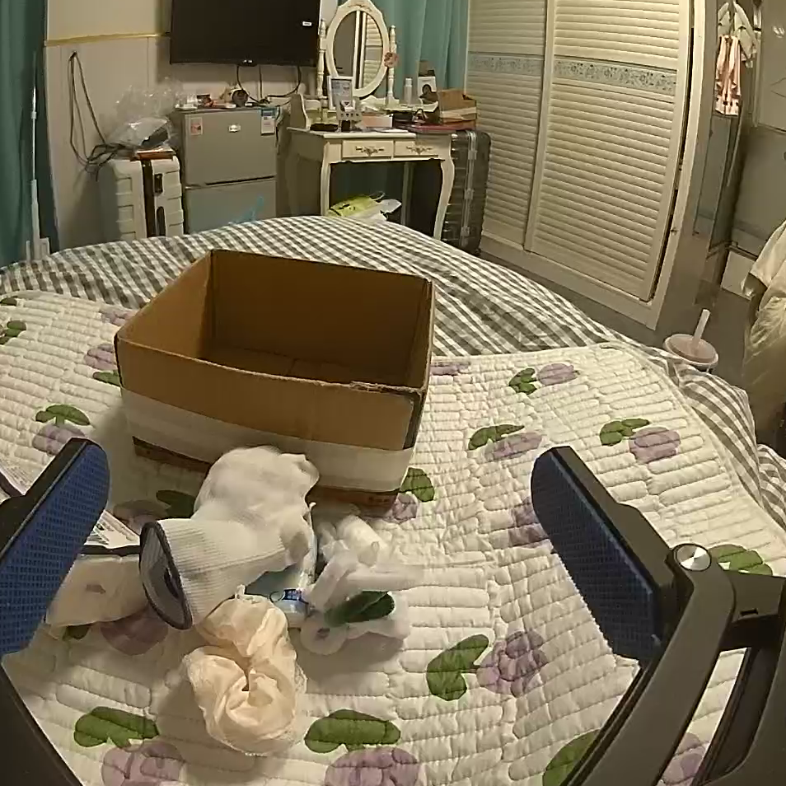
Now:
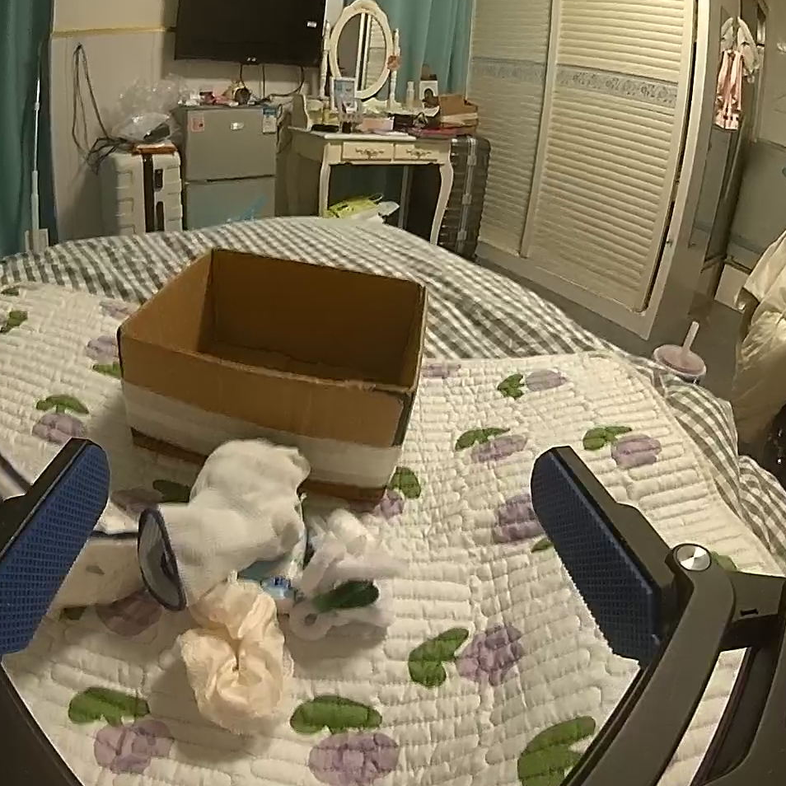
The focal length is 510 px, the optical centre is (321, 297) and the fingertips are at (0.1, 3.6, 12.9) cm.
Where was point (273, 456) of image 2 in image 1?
[280, 464]
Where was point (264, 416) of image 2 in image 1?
[268, 421]
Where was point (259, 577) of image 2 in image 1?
[268, 590]
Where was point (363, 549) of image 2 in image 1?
[376, 557]
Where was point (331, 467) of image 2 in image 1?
[340, 472]
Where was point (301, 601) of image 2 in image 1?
[313, 615]
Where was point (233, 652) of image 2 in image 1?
[242, 671]
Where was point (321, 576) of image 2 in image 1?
[333, 589]
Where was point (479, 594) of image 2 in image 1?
[498, 599]
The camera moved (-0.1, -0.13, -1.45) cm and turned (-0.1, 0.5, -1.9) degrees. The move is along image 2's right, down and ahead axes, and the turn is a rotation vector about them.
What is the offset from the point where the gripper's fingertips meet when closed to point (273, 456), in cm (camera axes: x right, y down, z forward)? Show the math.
In image 1: (280, 464)
Lens distortion: small
Corrected for the turn = (280, 464) rotated by (0.1, -0.5, 1.9) degrees = (270, 462)
Shift in y = 462 - 456 = 6 px, too small to triangulate
Depth ≈ 31.0 cm
Right of the camera ≈ -3.0 cm
Down from the camera ≈ 10.1 cm
From the fingertips = (right, down, depth) - fingertips = (-3.0, 10.1, 31.0) - (0.1, 3.6, 12.9) = (-3.1, 6.5, 18.1) cm
Between the fingers? no
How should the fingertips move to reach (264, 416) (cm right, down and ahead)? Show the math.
In image 1: (268, 421)
Lens distortion: small
Corrected for the turn = (268, 421) rotated by (0.1, -0.5, 1.9) degrees = (259, 418)
Shift in x = 259 - 264 = -5 px, too small to triangulate
Depth ≈ 34.2 cm
Right of the camera ≈ -4.0 cm
Down from the camera ≈ 8.2 cm
From the fingertips = (right, down, depth) - fingertips = (-4.0, 8.2, 34.2) - (0.1, 3.6, 12.9) = (-4.1, 4.6, 21.3) cm
Between the fingers? no
